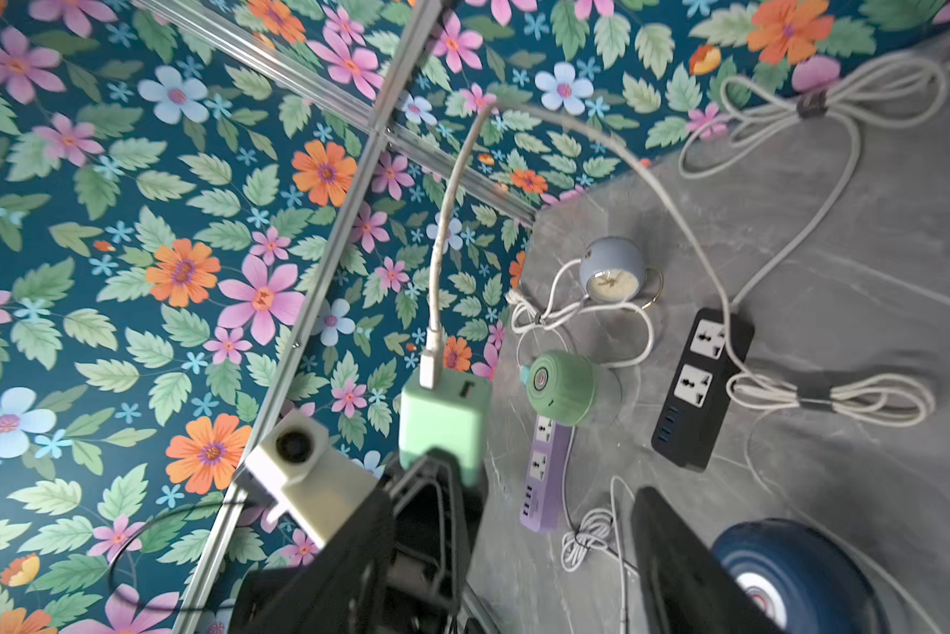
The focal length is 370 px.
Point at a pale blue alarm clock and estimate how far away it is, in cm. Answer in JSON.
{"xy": [613, 269], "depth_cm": 46.8}
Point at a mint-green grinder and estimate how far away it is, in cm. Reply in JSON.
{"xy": [561, 388], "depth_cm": 44.2}
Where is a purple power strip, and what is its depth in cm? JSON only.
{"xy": [544, 473], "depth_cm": 53.0}
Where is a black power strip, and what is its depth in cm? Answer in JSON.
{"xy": [702, 388], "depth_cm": 37.8}
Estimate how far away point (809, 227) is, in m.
0.37
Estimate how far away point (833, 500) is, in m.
0.29
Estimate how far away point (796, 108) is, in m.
0.41
